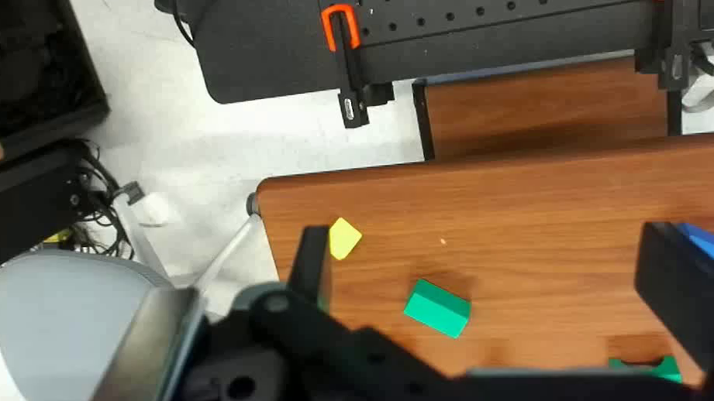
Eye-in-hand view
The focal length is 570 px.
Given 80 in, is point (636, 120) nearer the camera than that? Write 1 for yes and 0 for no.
1
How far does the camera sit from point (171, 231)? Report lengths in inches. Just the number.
66.1
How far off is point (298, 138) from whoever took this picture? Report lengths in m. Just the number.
1.441
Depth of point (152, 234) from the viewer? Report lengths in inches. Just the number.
67.0
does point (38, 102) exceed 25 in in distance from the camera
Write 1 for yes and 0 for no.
1
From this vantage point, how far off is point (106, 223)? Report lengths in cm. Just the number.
166.9
